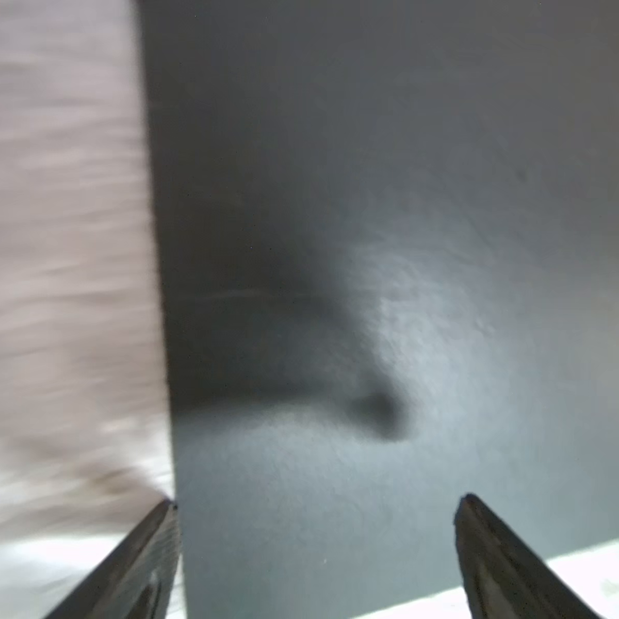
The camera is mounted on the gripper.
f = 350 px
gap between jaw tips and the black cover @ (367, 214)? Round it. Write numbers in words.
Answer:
Eight centimetres.
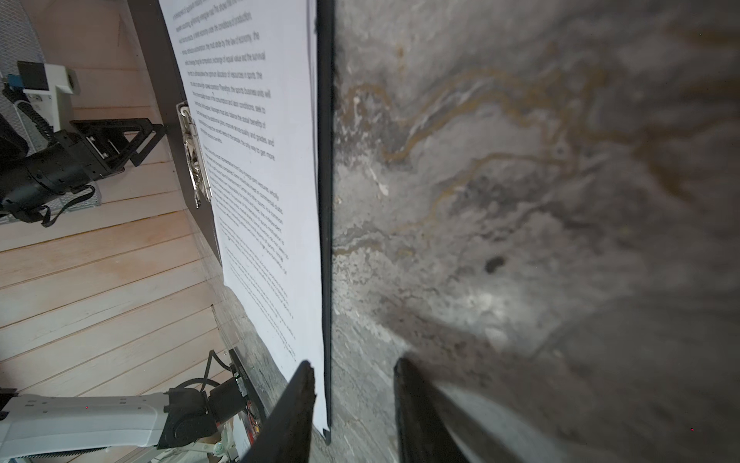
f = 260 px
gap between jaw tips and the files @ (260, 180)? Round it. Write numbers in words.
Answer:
Ten centimetres.
